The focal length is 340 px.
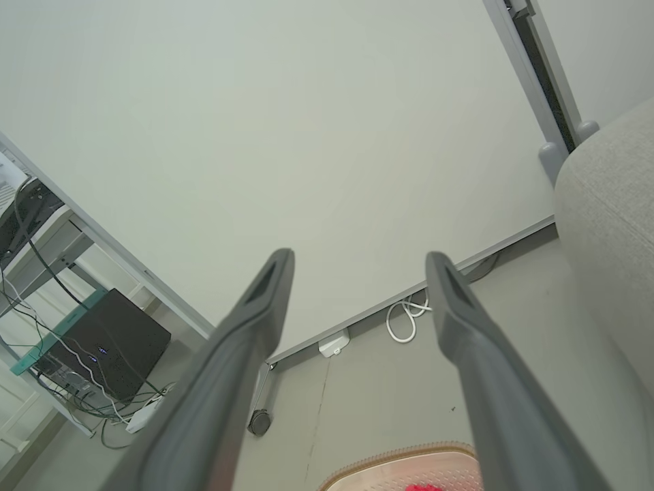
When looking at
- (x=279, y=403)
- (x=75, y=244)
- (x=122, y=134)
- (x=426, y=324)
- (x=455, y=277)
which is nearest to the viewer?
(x=455, y=277)

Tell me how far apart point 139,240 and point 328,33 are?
2.167 ft

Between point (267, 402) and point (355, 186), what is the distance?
2.346 ft

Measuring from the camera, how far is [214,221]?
0.824 m

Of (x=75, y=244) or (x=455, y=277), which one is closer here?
(x=455, y=277)

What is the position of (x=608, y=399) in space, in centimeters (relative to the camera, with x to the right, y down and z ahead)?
(42.3, 23.3, 45.0)

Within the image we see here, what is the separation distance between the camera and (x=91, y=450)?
5.457ft

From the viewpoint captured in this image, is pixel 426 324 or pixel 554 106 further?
pixel 426 324

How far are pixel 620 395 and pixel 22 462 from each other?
9.981ft

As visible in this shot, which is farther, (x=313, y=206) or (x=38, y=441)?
(x=38, y=441)

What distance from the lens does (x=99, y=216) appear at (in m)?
0.860

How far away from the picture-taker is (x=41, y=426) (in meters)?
2.325

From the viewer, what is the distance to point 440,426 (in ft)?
1.990

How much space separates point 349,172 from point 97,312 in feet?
5.970

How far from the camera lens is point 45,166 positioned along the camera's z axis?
0.808m

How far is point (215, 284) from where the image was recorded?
92.5cm

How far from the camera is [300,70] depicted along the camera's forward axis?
0.627 metres

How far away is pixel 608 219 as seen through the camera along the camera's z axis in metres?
0.294

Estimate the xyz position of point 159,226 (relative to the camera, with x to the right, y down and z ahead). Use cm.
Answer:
(-40.6, -4.7, 85.2)

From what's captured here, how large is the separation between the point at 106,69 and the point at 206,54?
0.681 feet

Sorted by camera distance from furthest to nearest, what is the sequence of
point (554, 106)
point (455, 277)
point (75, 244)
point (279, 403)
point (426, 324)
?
point (75, 244), point (279, 403), point (426, 324), point (554, 106), point (455, 277)

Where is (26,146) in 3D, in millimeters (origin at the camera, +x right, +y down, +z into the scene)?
(-673, -222, 788)

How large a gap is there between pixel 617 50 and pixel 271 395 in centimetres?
118.3
